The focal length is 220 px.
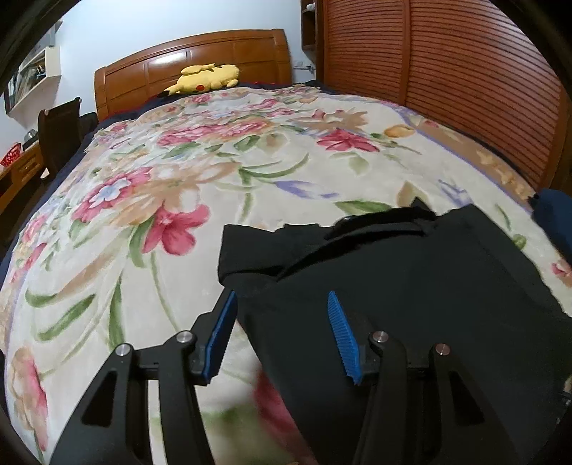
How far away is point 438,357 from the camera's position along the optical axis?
0.190ft

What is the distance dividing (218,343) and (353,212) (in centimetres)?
22.8

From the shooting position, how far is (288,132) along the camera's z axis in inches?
19.19

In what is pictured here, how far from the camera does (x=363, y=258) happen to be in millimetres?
125

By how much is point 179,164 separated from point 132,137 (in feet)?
1.748

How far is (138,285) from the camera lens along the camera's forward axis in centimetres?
19.1

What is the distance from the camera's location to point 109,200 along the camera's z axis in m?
0.319

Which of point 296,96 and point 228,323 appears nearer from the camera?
point 228,323

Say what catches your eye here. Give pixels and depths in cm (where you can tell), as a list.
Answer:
- chair (59, 132)
- yellow plush toy (207, 77): 99.7 cm
- wooden headboard (193, 61): 102.9 cm

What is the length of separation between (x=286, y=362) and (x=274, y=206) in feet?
0.675

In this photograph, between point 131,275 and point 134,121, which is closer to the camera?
point 131,275

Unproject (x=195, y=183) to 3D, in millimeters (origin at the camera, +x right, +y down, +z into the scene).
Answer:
(-147, -89, 333)

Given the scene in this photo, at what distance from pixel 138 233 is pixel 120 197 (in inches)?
5.98

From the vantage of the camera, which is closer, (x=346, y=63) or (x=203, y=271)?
(x=203, y=271)

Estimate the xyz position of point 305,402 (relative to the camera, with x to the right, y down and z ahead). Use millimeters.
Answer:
(10, 80, 84)

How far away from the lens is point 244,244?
0.164 m

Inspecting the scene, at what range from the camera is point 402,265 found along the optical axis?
114 millimetres

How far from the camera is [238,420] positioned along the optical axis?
0.110 meters
